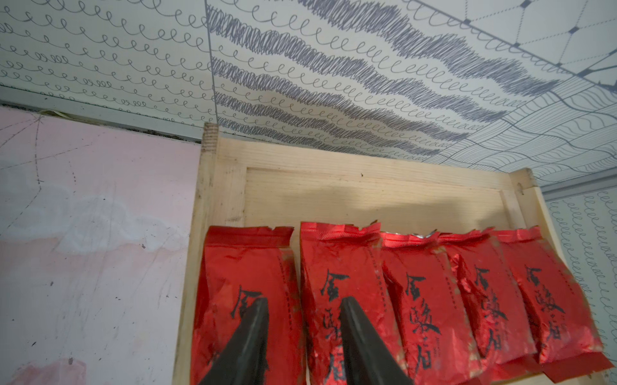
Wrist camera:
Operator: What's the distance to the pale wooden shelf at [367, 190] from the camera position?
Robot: Roughly 173 millimetres.
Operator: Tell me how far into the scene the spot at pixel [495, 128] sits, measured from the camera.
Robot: About 346 millimetres from the camera.
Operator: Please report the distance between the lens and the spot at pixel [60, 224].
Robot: It's about 274 millimetres away.
